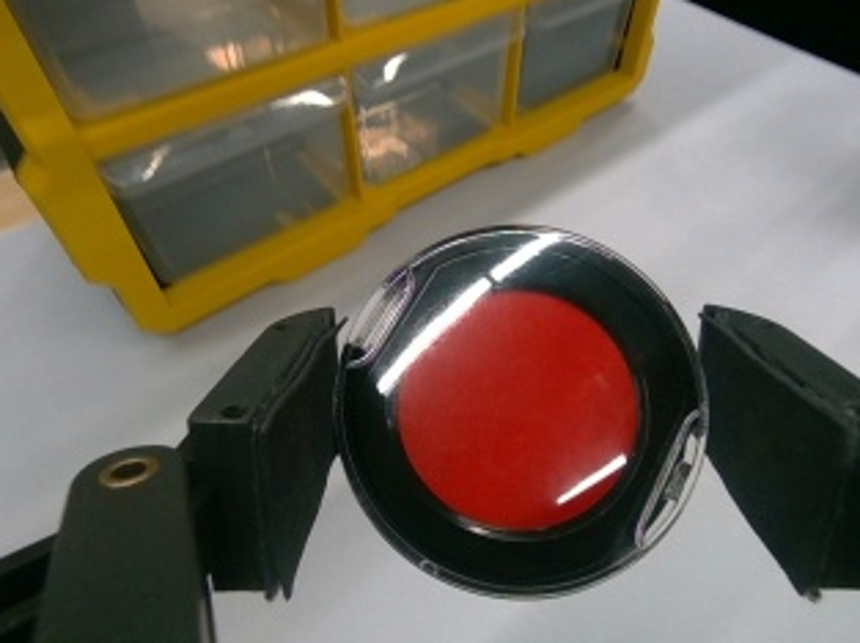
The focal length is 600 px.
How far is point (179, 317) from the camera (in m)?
0.300
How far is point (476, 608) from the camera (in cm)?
23.3
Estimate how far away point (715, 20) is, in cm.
57.5
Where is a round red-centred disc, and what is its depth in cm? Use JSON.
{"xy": [520, 408], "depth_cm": 8.4}
